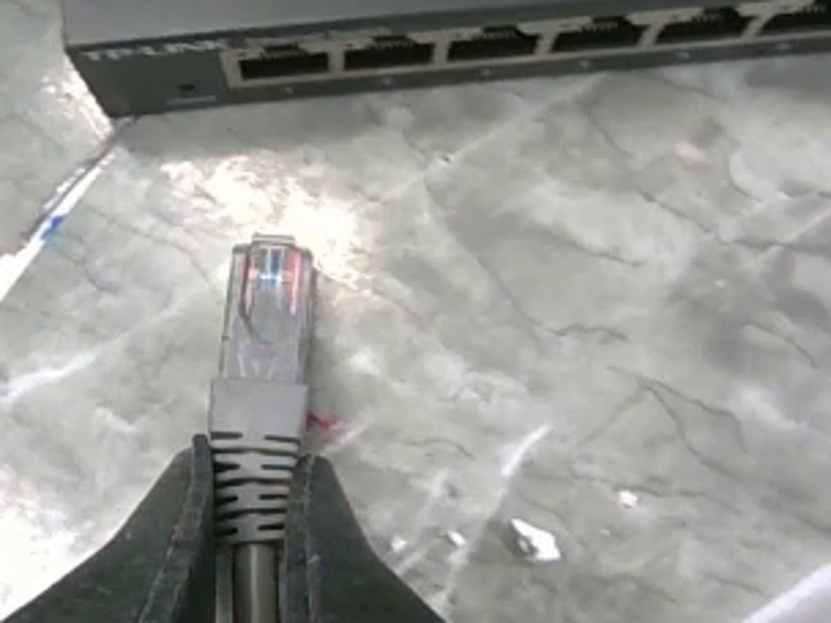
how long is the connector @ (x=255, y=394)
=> Best guess, 4.3 cm.
